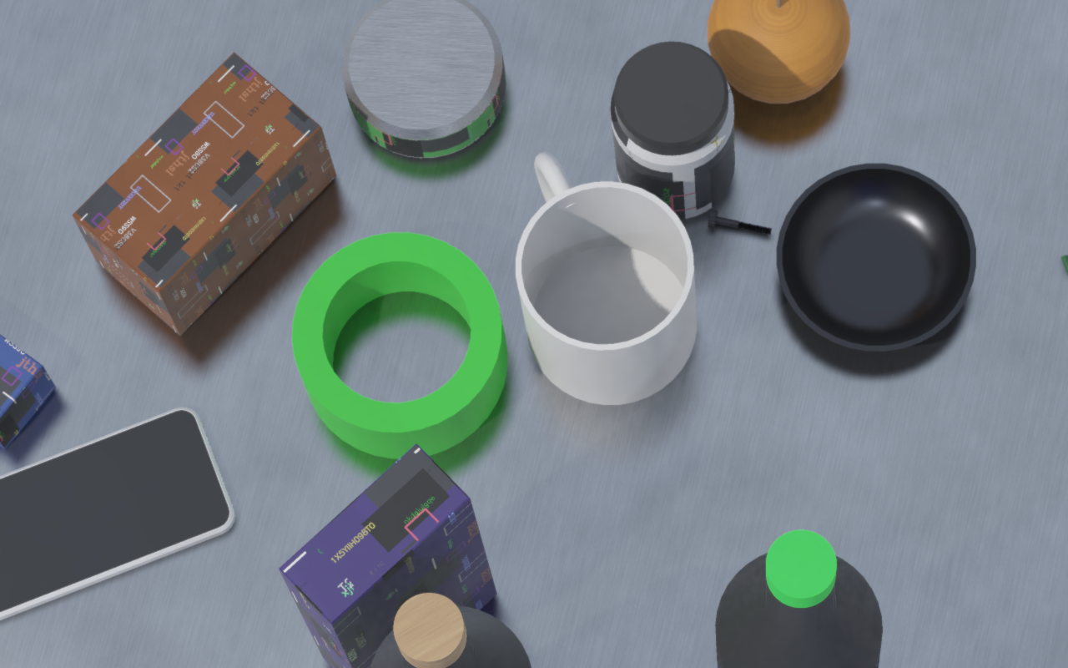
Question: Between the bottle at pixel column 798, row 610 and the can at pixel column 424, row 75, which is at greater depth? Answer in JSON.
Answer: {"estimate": "can"}

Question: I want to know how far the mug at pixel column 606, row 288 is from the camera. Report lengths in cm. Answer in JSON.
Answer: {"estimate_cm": 192}

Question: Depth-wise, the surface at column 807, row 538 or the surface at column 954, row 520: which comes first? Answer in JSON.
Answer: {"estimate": "surface at column 807, row 538"}

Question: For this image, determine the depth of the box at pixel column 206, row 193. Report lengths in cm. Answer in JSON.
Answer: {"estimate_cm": 188}

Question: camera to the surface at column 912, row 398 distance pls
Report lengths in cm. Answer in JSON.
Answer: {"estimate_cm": 190}

